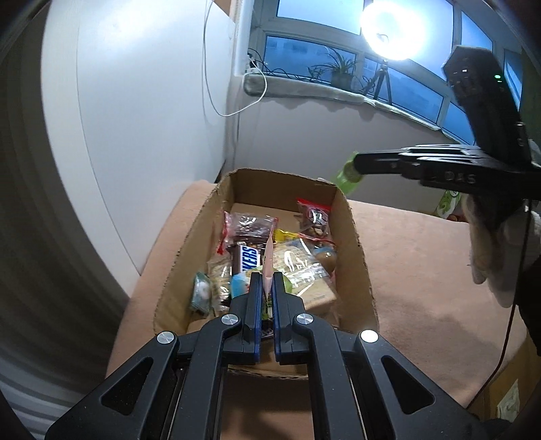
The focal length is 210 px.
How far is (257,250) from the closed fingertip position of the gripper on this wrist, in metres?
0.06

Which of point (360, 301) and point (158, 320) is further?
point (360, 301)

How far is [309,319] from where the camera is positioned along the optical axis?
80mm

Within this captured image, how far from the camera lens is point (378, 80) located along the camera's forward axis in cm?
60.6

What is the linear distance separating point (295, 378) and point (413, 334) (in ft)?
0.62

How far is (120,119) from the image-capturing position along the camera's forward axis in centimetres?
14.9

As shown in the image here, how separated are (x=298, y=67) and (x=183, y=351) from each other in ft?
4.98

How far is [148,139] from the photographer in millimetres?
215

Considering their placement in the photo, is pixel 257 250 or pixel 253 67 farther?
pixel 253 67

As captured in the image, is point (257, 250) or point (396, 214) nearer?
point (257, 250)

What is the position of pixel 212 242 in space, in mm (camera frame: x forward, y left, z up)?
(249, 67, -22)

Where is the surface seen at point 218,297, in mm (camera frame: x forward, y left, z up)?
(172, 43, -63)

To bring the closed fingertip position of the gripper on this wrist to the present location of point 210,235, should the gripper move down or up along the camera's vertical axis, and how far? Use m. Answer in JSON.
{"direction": "up", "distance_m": 0.022}

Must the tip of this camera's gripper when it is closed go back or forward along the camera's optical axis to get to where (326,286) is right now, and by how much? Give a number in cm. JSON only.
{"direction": "forward", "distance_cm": 6.1}

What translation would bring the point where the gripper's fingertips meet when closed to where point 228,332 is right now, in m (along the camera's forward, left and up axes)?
(-0.056, 0.015, -0.009)

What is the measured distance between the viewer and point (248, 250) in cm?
18.6

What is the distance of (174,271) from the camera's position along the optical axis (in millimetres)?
162

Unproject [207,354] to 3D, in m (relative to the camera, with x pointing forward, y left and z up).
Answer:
(0.059, 0.020, -0.044)

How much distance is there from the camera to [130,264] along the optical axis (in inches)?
7.94

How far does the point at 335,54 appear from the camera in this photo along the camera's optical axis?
38.51 inches

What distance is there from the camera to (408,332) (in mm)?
188

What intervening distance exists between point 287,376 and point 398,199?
0.99 metres

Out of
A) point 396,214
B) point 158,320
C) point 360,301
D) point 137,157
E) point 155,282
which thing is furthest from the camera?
point 396,214

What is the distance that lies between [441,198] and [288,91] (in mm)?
962

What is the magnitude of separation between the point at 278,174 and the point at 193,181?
218mm

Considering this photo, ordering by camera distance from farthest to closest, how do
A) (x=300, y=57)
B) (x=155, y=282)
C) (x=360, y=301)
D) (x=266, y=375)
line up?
1. (x=300, y=57)
2. (x=155, y=282)
3. (x=360, y=301)
4. (x=266, y=375)

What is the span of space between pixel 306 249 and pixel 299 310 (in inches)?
5.22
